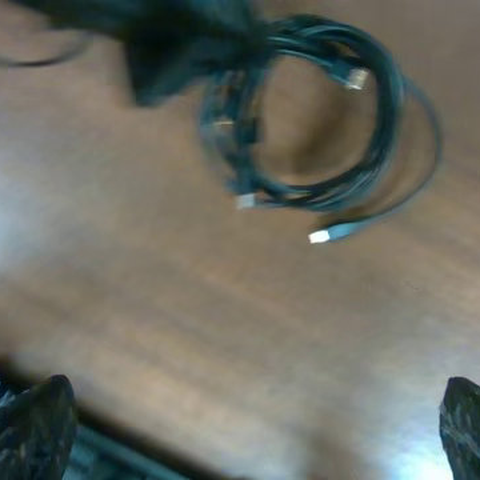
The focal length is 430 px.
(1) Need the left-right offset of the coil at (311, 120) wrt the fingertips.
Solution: Best guess: 0.044 m to the right.
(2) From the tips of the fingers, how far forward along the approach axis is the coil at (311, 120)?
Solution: 0.333 m in the pointing direction.
